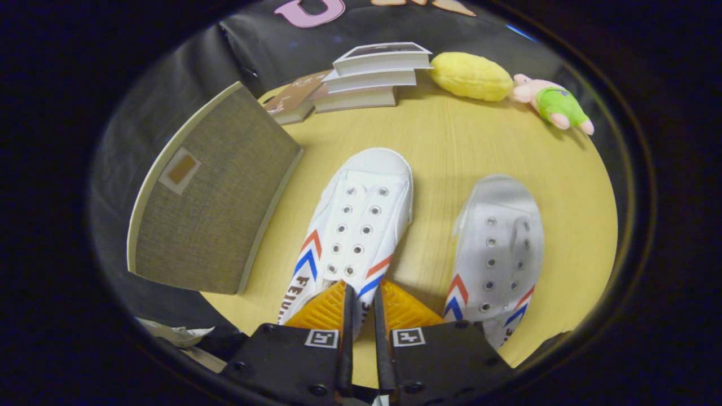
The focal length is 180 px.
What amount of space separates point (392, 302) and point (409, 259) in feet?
0.244

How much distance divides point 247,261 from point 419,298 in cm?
22.8

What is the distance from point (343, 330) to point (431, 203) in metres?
0.165

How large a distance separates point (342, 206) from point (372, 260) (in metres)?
0.056

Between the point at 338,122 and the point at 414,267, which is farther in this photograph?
the point at 338,122

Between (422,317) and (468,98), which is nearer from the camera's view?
(422,317)

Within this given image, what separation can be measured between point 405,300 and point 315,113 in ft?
1.302

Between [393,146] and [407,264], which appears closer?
[407,264]

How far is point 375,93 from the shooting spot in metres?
0.261

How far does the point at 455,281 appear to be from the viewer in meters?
0.113

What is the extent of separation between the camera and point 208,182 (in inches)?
5.65

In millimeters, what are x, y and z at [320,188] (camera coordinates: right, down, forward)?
(-59, -34, 241)

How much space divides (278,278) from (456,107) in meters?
0.404

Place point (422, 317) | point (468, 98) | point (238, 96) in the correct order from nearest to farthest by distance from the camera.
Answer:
1. point (422, 317)
2. point (238, 96)
3. point (468, 98)

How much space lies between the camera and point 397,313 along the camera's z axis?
9.0 centimetres

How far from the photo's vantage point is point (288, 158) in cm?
26.2

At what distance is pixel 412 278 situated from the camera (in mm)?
164

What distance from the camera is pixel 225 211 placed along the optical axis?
0.570 ft

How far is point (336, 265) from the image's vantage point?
5.35 inches

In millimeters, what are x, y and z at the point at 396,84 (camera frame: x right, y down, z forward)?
(54, -249, 244)

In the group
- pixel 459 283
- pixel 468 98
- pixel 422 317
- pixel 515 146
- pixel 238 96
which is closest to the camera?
pixel 422 317

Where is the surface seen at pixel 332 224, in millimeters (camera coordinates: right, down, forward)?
(-26, 13, 148)

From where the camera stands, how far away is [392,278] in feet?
0.554
